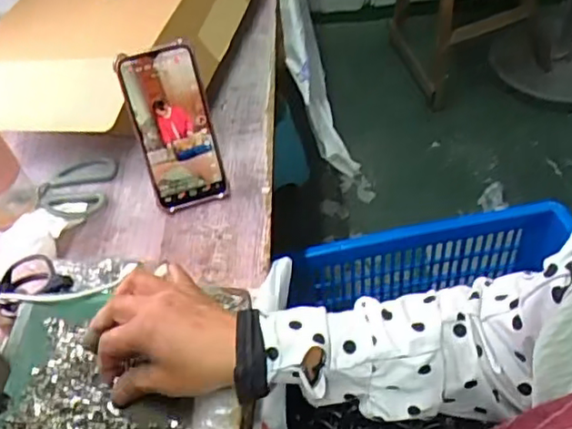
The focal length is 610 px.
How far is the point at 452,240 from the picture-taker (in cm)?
108.7

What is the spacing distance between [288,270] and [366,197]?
1.127 m

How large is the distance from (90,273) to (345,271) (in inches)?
23.70

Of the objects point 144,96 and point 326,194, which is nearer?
point 144,96

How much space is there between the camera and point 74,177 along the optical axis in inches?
28.46

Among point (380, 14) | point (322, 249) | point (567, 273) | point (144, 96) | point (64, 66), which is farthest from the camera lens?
point (380, 14)

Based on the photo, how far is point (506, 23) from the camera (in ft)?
6.207

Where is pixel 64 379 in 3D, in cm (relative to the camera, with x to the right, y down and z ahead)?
(-16.9, 12.5, 46.7)

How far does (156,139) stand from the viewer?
633 millimetres

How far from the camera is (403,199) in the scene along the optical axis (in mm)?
1728

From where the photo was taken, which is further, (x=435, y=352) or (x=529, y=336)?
(x=435, y=352)

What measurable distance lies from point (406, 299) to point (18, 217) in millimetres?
446

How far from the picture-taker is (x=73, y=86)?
0.709m

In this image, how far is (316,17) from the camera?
7.352ft

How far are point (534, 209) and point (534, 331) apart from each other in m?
0.761

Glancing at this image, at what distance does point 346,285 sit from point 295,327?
72.1cm

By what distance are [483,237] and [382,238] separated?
0.640 ft

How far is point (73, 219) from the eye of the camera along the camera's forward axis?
66.9cm

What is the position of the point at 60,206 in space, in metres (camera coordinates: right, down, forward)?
(-0.252, -0.009, 0.686)

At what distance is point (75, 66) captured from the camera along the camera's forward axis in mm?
691

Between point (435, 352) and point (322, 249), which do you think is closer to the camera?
point (435, 352)

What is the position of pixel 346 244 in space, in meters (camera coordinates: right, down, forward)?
(0.103, 0.051, 1.053)

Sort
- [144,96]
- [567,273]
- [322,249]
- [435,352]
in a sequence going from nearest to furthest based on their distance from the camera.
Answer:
1. [567,273]
2. [435,352]
3. [144,96]
4. [322,249]
